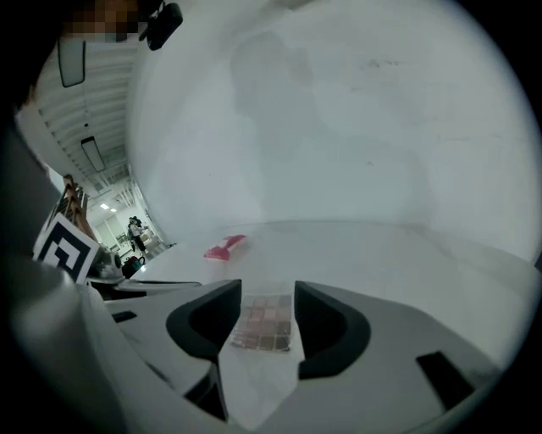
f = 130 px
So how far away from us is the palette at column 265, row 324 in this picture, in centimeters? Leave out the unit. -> 13.4
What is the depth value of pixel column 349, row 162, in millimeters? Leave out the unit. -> 214
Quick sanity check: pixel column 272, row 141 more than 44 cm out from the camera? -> nope
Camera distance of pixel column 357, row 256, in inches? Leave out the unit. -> 6.9
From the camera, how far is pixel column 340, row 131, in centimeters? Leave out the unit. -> 19.5
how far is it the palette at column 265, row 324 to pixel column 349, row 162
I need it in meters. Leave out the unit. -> 0.304
